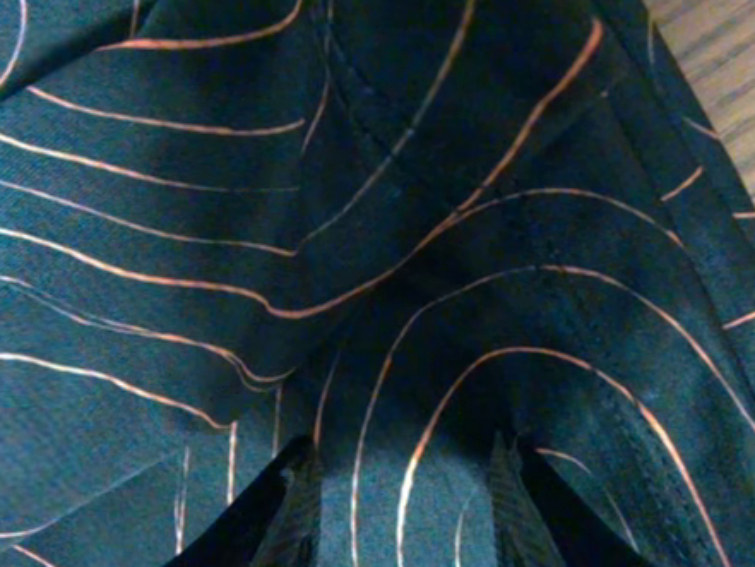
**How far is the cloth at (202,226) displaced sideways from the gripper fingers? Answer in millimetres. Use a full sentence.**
With respect to the gripper tips, the lateral displacement of the cloth at (202,226) is 31 mm left.

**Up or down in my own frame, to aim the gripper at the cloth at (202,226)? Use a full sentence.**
To aim directly at the cloth at (202,226), the end effector must shift, in its own frame, up.

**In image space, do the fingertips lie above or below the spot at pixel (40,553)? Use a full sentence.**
The fingertips appear above the spot at pixel (40,553) in the image.

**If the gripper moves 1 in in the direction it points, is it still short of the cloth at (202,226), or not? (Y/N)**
N

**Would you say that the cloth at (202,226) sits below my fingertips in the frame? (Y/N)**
N.

